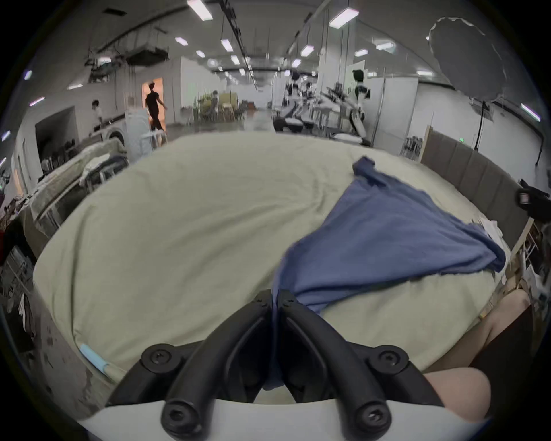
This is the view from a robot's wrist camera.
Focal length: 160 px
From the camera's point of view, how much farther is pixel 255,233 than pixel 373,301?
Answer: 7.7 cm farther.
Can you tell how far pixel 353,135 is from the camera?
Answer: It's about 243.6 cm away.
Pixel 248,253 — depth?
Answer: About 20.0 cm from the camera.
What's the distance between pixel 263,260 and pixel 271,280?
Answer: I get 3.0 cm.
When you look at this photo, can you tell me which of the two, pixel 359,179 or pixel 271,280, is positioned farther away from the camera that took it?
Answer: I'd go with pixel 359,179.
